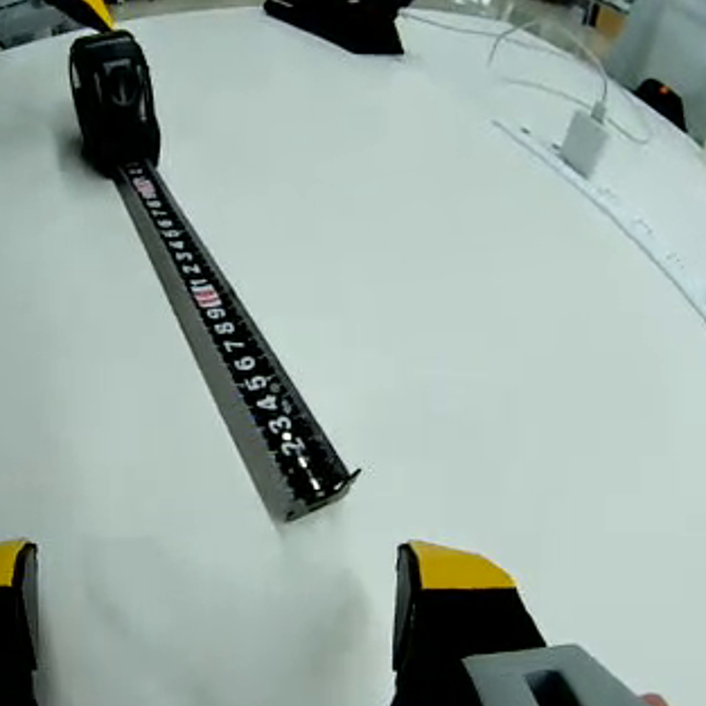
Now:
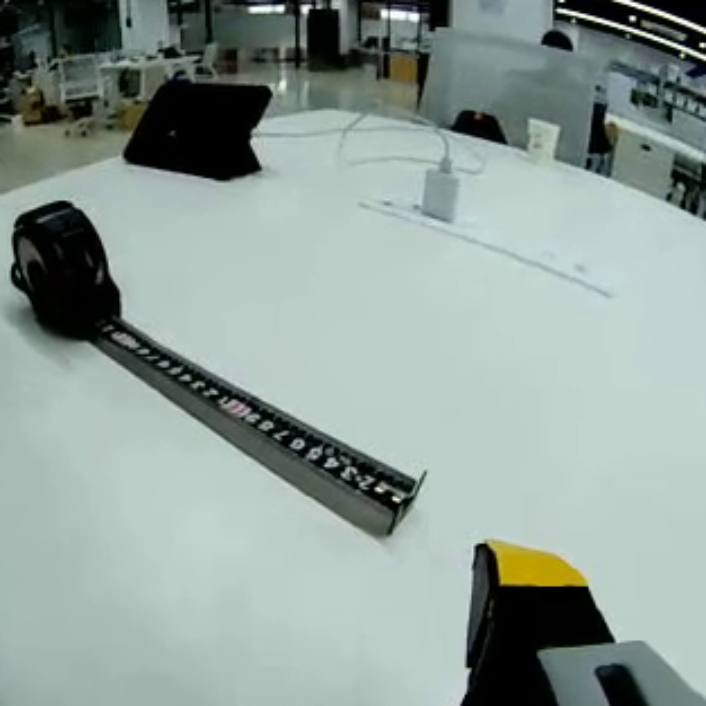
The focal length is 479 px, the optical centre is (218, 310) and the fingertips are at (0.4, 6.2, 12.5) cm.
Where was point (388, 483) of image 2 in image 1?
[314, 460]
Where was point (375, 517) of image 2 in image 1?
[279, 494]
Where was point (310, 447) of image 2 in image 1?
[256, 373]
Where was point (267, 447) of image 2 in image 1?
[212, 354]
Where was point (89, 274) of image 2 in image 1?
[127, 109]
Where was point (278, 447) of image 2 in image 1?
[221, 359]
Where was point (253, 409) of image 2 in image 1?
[224, 303]
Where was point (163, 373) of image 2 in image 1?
[160, 232]
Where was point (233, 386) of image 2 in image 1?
[218, 270]
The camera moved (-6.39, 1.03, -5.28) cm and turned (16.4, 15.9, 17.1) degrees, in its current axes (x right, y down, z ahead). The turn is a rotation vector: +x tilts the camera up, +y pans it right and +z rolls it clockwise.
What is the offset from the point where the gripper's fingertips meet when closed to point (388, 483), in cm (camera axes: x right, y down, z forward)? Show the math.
Same point in image 1: (314, 460)
Lens distortion: too large to triangulate
Estimated depth ≈ 19.5 cm
Right of the camera ≈ 7.6 cm
Down from the camera ≈ 7.7 cm
Offset = (right, down, depth) - fingertips = (7.6, 7.7, 19.5) - (0.4, 6.2, 12.5) = (7.2, 1.5, 7.0) cm
Between the fingers? no
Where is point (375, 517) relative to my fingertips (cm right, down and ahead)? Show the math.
Same point in image 1: (279, 494)
Lens distortion: too large to triangulate
Estimated depth ≈ 18.9 cm
Right of the camera ≈ 6.9 cm
Down from the camera ≈ 9.1 cm
Offset = (right, down, depth) - fingertips = (6.9, 9.1, 18.9) - (0.4, 6.2, 12.5) = (6.5, 2.9, 6.4) cm
Between the fingers? no
